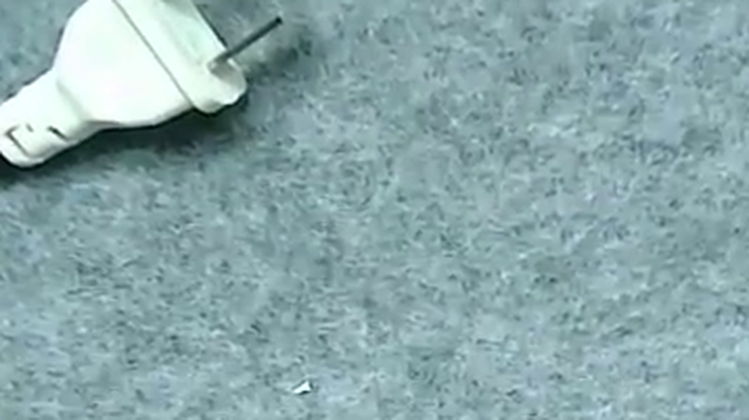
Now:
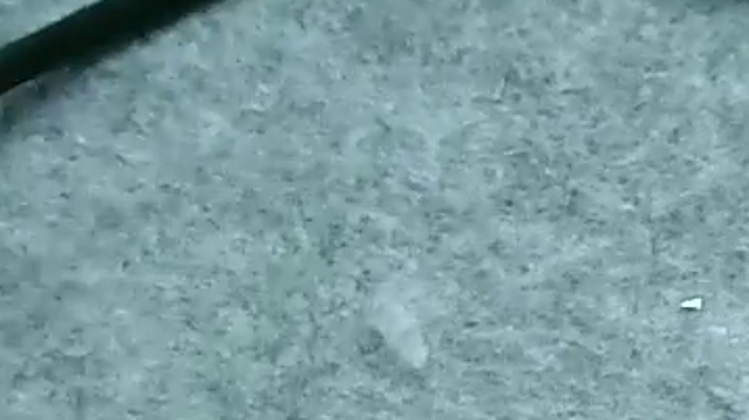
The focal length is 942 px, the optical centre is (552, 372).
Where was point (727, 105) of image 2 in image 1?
[251, 231]
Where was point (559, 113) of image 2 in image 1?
[131, 283]
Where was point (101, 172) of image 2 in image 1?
out of view
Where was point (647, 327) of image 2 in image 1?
[282, 415]
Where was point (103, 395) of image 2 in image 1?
out of view
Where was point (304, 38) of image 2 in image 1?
out of view
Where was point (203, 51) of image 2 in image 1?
out of view
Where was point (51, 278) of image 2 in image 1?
out of view
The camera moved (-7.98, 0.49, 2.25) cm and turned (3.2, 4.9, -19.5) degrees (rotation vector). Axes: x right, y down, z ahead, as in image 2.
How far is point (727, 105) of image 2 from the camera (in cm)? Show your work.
In image 1: (251, 231)
Lens distortion: small
Without the rotation = (251, 231) rotated by (-3.2, -4.9, 19.5) degrees = (222, 173)
Parallax in x = 222 - 727 = -505 px
Pixels from centre = 222 - 552 = -330 px
Depth = (focal length * move right - pixels from centre * move ahead) / parallax = (942 * (-7.98) - (-330) * 2.25) / (-505) = (-7517.16 - (-742.5)) / (-505) = -6774.66 / (-505) = 13.4 cm
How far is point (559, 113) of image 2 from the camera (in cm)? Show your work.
In image 1: (131, 283)
Lens distortion: small
Without the rotation = (131, 283) rotated by (-3.2, -4.9, 19.5) degrees = (83, 179)
Parallax in x = 83 - 559 = -476 px
Pixels from centre = 83 - 552 = -469 px
Depth = (focal length * move right - pixels from centre * move ahead) / parallax = (942 * (-7.98) - (-469) * 2.25) / (-476) = (-7517.16 - (-1055.25)) / (-476) = -6461.91 / (-476) = 13.6 cm
